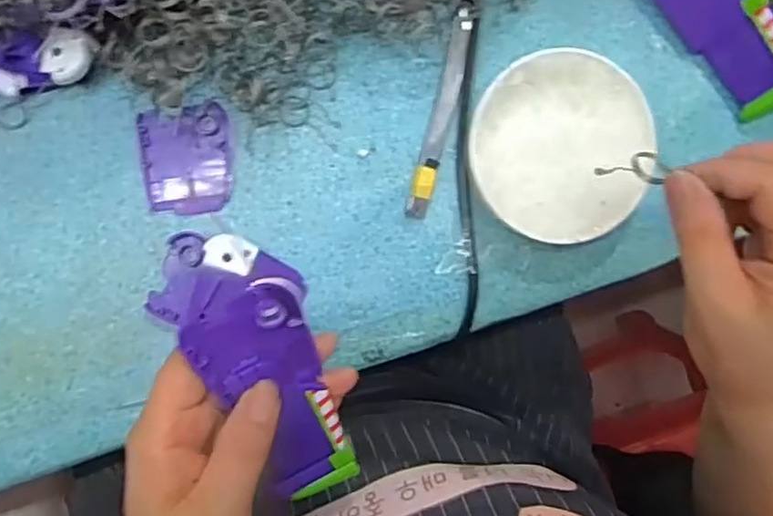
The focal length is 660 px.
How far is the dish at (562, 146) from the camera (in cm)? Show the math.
Edge pixels: (562, 47), (562, 245)
Physical size parallel to the image plane ≈ 11.6 cm
Size in pixels = 245 - 47 = 198 px
Depth = focal length · physical size / size in pixels = 660 · 11.6 / 198 = 38.7 cm
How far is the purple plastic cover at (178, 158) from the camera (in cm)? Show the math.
Edge pixels: (187, 107), (186, 215)
Physical size parallel to the image plane ≈ 6.2 cm
Size in pixels = √((187 - 186)² + (215 - 107)²) = 108 px
Depth = focal length · physical size / size in pixels = 660 · 6.2 / 108 = 37.9 cm
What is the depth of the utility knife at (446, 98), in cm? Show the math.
Edge pixels: (471, 5), (416, 219)
Physical size parallel to the image plane ≈ 12.9 cm
Size in pixels = √((471 - 416)² + (219 - 5)²) = 221 px
Depth = focal length · physical size / size in pixels = 660 · 12.9 / 221 = 38.5 cm
